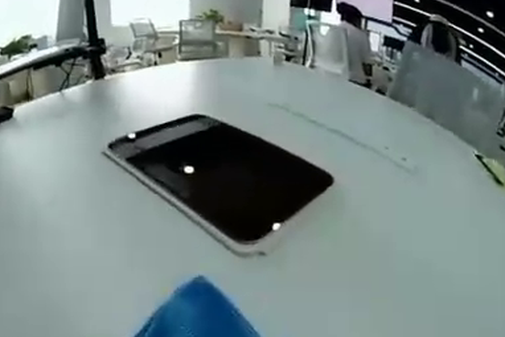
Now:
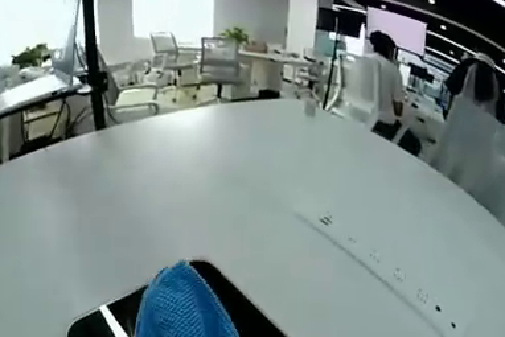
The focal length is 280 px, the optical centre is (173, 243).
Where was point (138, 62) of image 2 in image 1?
[118, 49]
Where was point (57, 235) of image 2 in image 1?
[89, 121]
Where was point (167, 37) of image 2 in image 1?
[145, 23]
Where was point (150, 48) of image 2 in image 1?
[129, 34]
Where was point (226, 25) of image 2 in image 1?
[202, 8]
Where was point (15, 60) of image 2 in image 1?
[2, 51]
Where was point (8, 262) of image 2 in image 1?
[50, 138]
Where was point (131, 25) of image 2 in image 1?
[109, 14]
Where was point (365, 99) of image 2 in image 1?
[335, 61]
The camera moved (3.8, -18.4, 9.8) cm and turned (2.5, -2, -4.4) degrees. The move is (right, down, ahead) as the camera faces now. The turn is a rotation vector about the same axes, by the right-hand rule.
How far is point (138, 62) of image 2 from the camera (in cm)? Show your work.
In image 1: (118, 49)
Lens distortion: too large to triangulate
Depth by eye ≈ 401.0 cm
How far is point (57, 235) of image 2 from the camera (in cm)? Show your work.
In image 1: (89, 121)
Lens distortion: too large to triangulate
Depth by eye ≈ 33.5 cm
